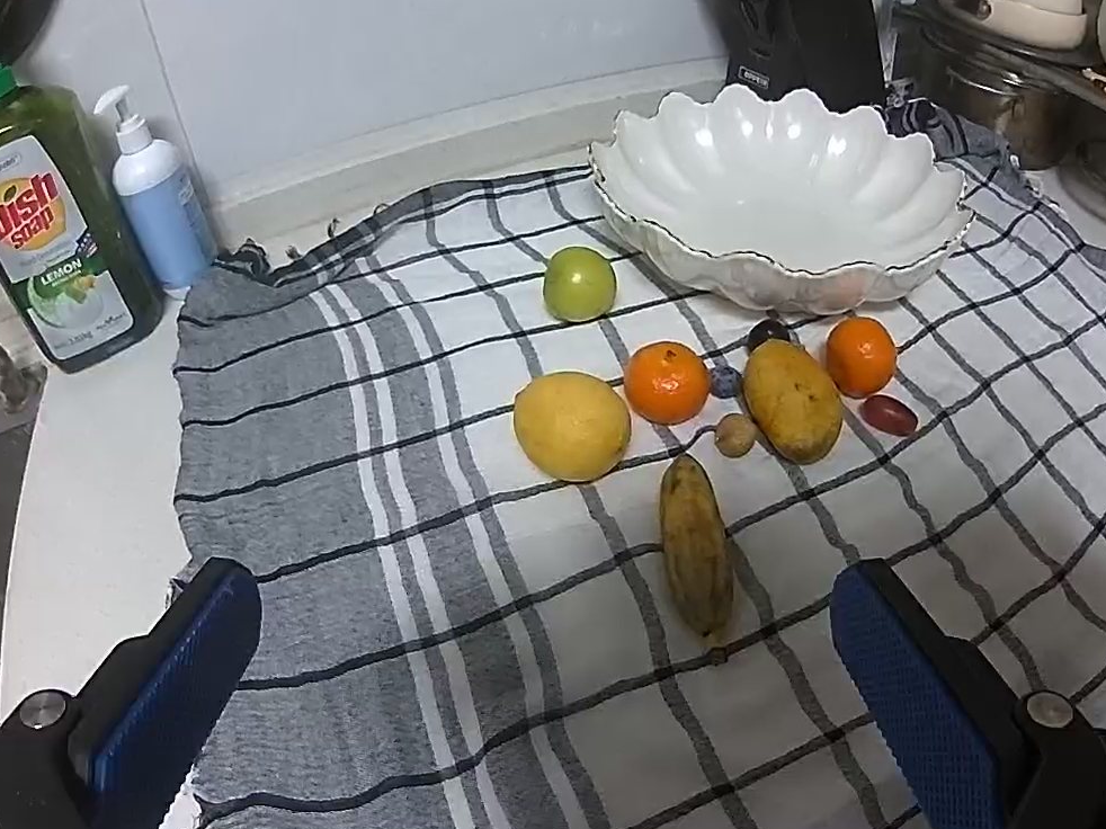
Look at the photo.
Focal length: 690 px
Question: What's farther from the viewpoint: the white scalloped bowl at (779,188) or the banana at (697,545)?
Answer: The white scalloped bowl is farther.

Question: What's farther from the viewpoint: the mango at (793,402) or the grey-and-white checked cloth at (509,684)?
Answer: The mango is farther.

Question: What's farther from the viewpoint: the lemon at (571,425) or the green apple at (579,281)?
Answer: The green apple is farther.

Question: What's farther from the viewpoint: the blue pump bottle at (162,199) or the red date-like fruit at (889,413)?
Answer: The blue pump bottle is farther.

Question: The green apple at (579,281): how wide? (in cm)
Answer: I'd estimate 4.8 cm.

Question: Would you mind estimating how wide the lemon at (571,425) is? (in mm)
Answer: I'd say 59 mm.

